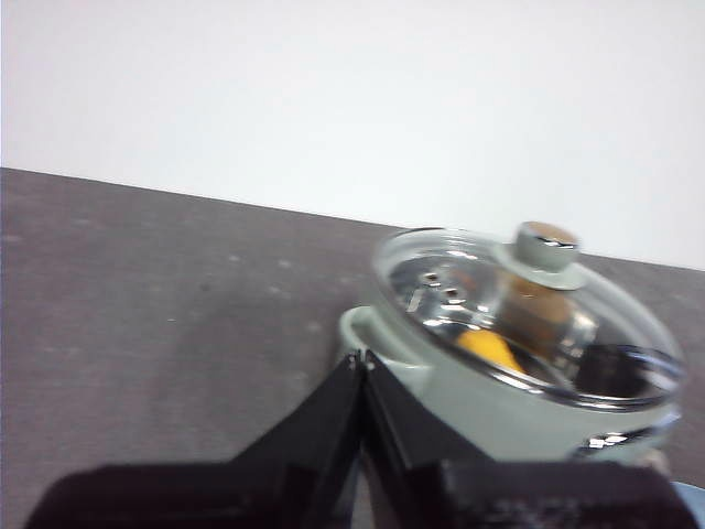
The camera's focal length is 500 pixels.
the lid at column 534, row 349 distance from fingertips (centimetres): 34.6
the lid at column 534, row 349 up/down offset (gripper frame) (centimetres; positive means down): 15.2
